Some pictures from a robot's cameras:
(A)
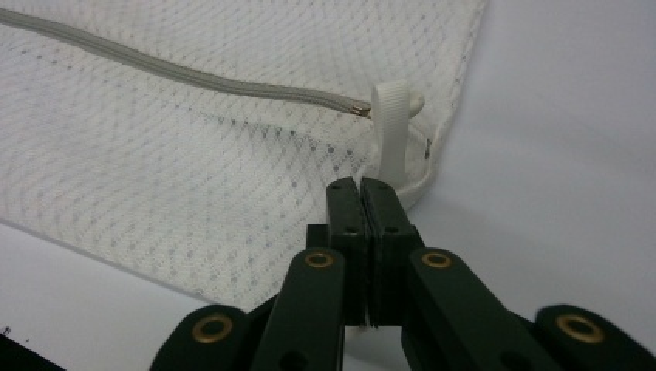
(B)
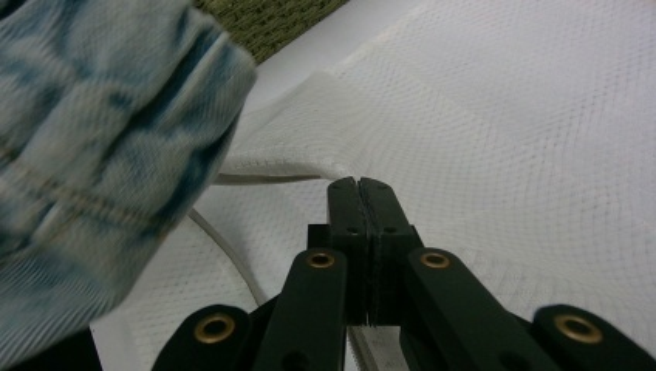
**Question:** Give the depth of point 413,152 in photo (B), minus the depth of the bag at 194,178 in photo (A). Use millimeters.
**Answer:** 126

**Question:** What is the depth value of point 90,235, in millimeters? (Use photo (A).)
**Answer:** 132

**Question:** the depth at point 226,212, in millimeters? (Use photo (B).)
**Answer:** 266

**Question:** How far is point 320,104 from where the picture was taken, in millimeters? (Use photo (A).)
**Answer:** 150

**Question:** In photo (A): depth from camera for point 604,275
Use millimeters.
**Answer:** 110

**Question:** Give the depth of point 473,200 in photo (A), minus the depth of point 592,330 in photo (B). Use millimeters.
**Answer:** 70

